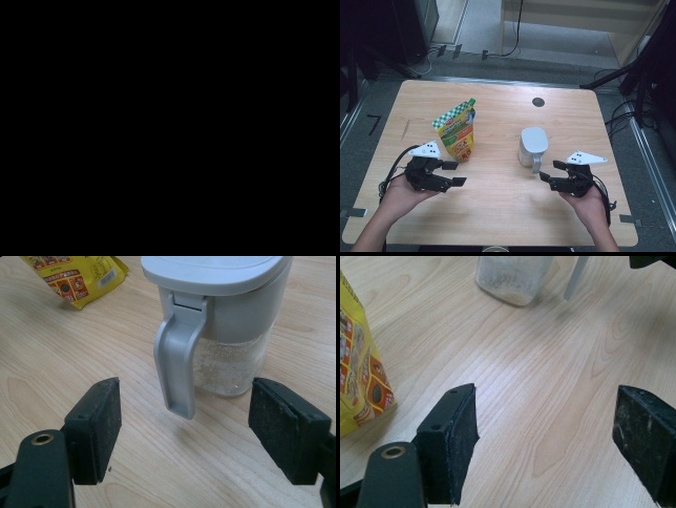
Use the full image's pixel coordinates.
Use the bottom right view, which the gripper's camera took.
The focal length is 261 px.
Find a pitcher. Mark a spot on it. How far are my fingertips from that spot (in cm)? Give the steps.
Where the fingertips would meet: pixel (543, 404), depth: about 11.2 cm
Pitcher: pixel (512, 279), depth: about 27.4 cm
Forward = object depth - fingertip depth = 27.4 - 11.2 = 16.2 cm
Right of the fingertips: about -1.8 cm
Down from the fingertips: about -12.9 cm
Total distance = sqrt(forward^2 + right^2 + down^2) = sqrt(16.2^2 + (-1.8)^2 + (-12.9)^2) = 20.8 cm
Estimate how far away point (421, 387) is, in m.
0.215
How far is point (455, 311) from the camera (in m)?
0.268
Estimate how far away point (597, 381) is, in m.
0.273
